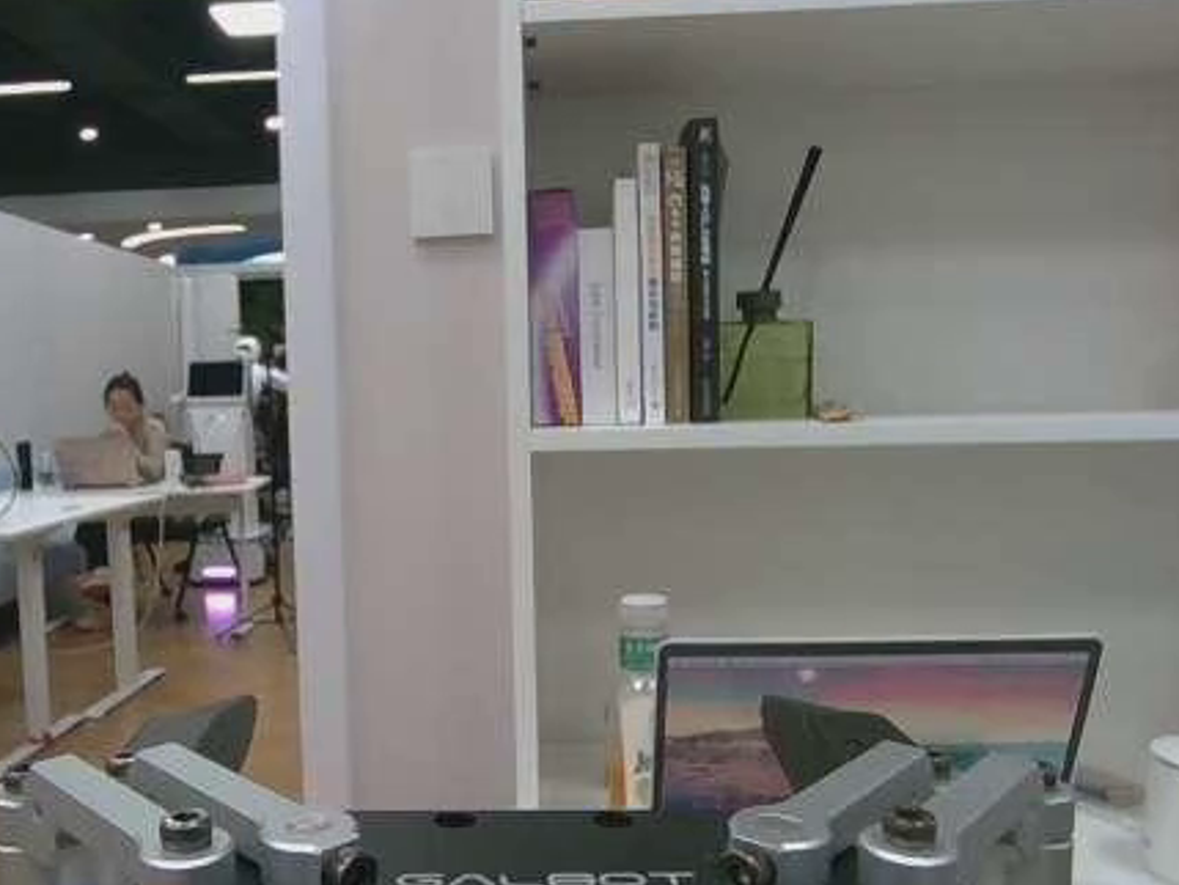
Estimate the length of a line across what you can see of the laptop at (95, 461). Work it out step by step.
True span ≈ 35.3 cm
Endpoints: (56, 461), (136, 461)
Span in pixels = 136 − 56 = 80 px
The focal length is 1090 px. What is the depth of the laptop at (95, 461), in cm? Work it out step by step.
Depth = focal length × true span / span in pixels = 1090 × 35.3 / 80 = 481.0 cm
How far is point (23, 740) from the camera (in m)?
3.397
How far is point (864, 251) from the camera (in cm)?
108.8
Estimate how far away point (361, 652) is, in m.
1.185
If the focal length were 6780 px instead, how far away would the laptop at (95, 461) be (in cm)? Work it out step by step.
Depth = focal length × true span / span in pixels = 6780 × 35.3 / 80 = 2991.7 cm
